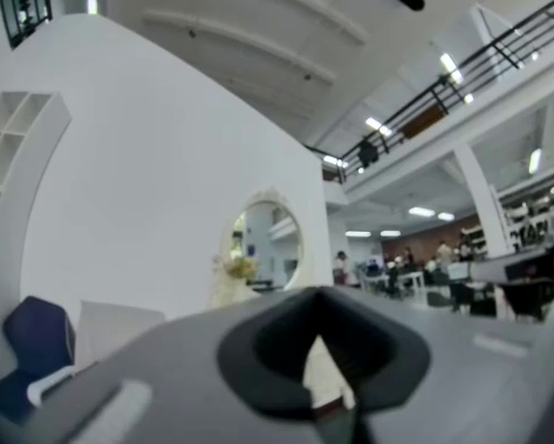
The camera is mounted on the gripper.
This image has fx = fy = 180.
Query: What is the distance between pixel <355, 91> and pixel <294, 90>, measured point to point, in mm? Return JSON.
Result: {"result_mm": 1849}
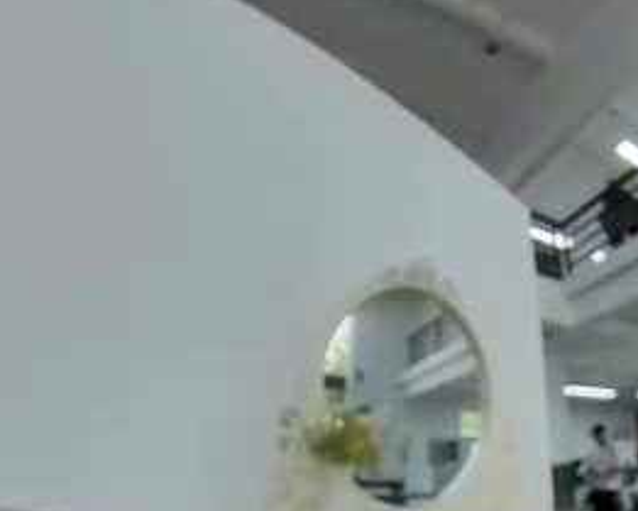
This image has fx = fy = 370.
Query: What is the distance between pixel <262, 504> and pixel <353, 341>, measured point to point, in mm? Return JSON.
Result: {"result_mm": 425}
